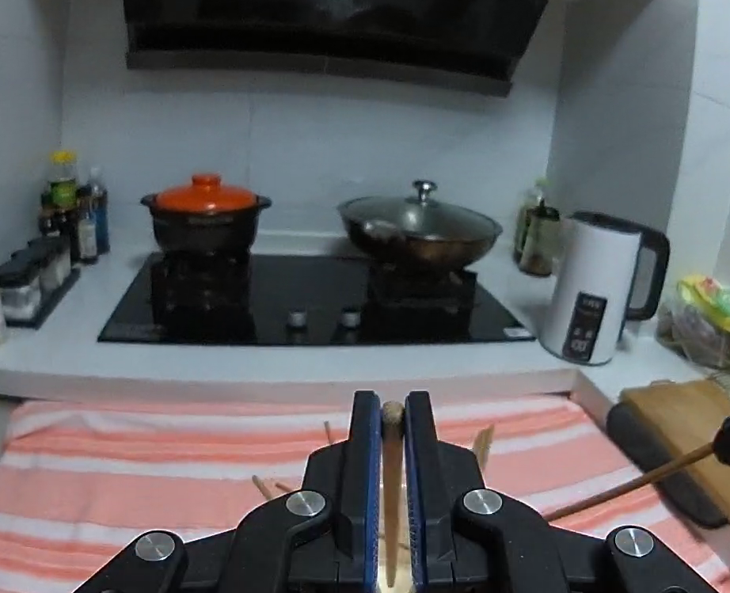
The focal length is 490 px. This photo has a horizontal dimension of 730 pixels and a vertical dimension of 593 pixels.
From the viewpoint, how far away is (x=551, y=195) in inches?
48.11

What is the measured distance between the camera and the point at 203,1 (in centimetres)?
79.5

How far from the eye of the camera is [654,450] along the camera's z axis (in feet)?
1.826

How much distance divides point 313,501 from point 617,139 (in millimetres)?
1100

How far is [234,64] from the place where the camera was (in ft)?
3.272

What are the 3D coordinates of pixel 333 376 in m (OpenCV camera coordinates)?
(-0.045, 0.113, 0.688)

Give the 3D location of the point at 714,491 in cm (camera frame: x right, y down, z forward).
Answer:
(41.7, 24.1, 44.4)

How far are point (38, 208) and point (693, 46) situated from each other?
136.8 centimetres

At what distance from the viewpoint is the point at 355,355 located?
2.441 ft

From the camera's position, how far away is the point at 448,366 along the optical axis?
74.1 centimetres

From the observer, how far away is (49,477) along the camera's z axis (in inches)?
18.85

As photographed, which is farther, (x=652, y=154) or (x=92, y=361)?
(x=652, y=154)

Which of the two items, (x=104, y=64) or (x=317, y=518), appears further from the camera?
(x=104, y=64)

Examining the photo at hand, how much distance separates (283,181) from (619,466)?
0.933 metres

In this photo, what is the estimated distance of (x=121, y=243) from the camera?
111.1 cm

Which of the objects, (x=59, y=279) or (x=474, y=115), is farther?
(x=474, y=115)

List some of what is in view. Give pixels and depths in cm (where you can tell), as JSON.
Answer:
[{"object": "lidded wok", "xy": [420, 229], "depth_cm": 85.8}, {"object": "white kettle", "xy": [602, 297], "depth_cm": 72.3}, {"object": "black hob", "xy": [313, 305]}, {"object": "orange-lidded pot", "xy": [206, 222], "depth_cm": 79.7}, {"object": "striped tablecloth", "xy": [115, 511], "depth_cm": 46.1}, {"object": "wooden chopstick", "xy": [392, 471]}]

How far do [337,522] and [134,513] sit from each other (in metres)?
0.508
